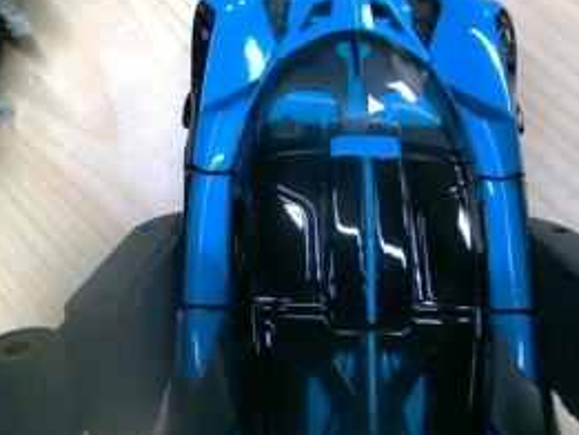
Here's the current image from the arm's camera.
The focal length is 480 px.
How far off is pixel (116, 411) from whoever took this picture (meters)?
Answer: 0.065 meters, roughly.
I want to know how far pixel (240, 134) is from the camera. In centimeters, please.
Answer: I'd estimate 8.3 centimeters.
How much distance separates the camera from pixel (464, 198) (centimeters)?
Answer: About 7.9 centimeters from the camera.
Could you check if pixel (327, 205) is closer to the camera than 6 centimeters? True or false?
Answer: False
